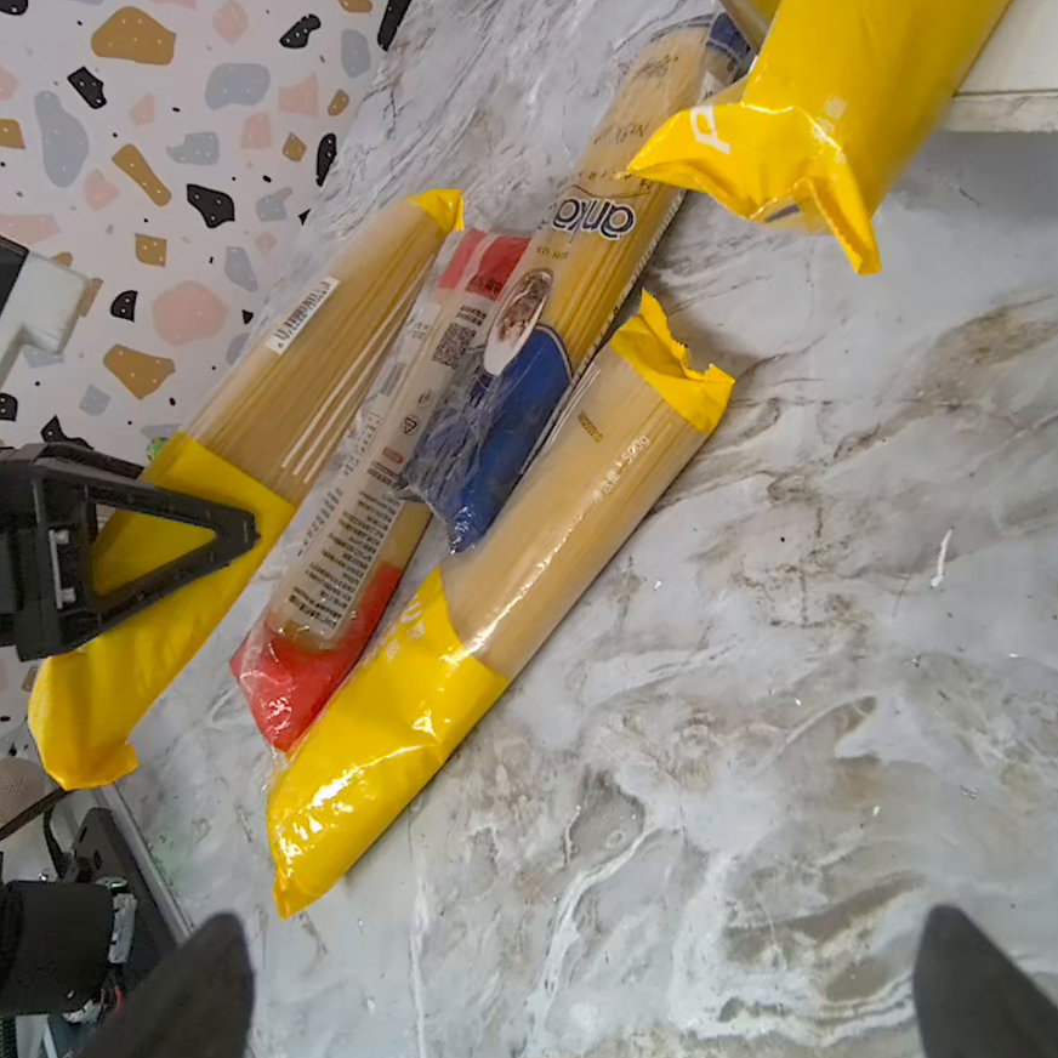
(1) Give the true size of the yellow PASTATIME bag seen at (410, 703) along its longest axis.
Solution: Somewhere around 285 millimeters.
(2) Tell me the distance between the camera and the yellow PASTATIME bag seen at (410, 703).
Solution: Roughly 360 millimeters.
